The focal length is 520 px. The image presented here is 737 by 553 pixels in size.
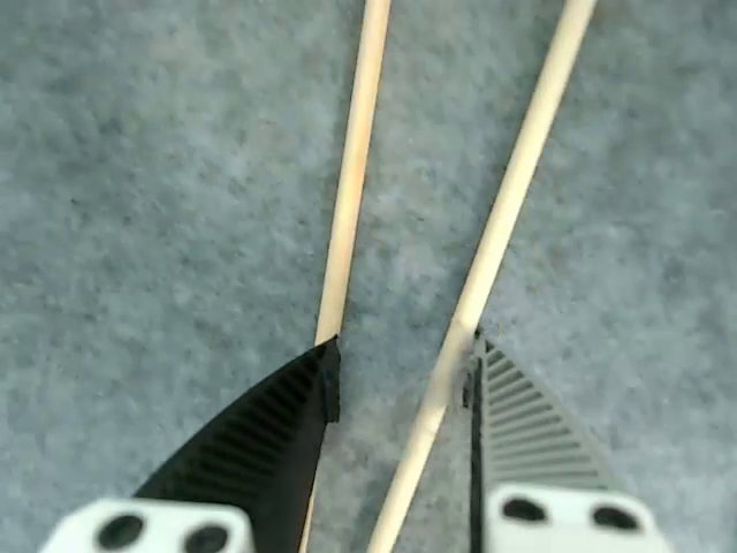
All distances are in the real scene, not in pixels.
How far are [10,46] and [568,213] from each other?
14.7 centimetres

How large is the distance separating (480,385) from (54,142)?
12.4 centimetres

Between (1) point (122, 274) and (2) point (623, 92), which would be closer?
(2) point (623, 92)

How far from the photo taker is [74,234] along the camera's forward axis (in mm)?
140

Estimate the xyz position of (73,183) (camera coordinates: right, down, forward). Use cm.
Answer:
(-7.8, -2.4, 13.8)

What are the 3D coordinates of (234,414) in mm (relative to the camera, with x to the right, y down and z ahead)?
(-26, 27, 101)

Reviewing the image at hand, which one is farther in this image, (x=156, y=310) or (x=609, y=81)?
(x=156, y=310)

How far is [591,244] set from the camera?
0.124m

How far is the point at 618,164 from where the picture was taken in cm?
12.1

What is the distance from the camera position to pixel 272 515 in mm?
85

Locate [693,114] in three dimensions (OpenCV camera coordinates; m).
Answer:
(0.073, -0.036, 0.117)

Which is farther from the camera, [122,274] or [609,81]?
[122,274]

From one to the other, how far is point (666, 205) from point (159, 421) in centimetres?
14.0

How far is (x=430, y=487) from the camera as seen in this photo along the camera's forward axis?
5.48 inches

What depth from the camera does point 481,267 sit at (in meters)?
0.127

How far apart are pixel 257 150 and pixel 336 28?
35 millimetres

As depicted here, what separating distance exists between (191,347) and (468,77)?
0.322ft

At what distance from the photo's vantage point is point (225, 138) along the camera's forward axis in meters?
0.131

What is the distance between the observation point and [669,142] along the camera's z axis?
11.8 centimetres

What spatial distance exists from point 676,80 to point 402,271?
75 millimetres

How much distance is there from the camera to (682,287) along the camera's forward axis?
4.82 inches
